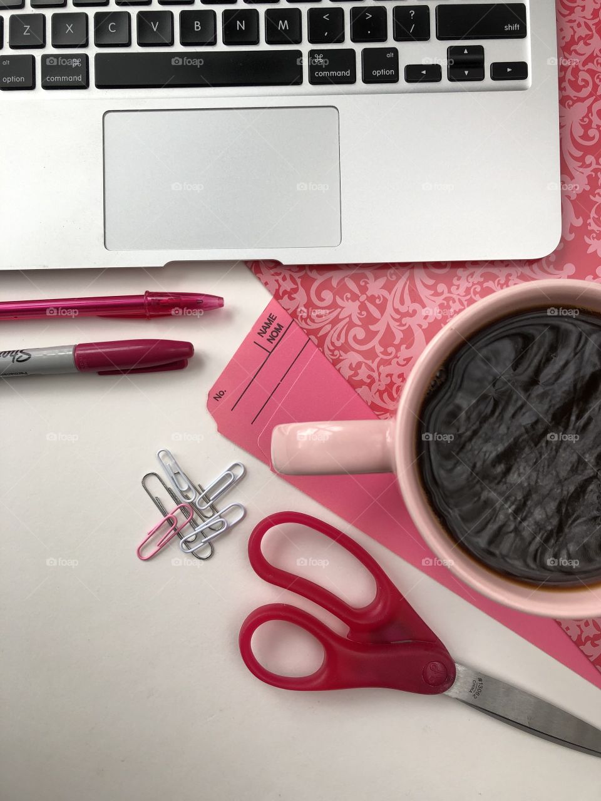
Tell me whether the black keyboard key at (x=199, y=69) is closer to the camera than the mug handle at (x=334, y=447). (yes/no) No.
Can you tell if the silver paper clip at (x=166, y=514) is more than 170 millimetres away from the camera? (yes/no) Yes.
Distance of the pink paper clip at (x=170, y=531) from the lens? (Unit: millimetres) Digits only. 367
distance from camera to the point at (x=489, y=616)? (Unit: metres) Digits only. 0.364
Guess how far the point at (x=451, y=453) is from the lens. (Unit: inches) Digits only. 11.8
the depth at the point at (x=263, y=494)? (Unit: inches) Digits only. 14.5
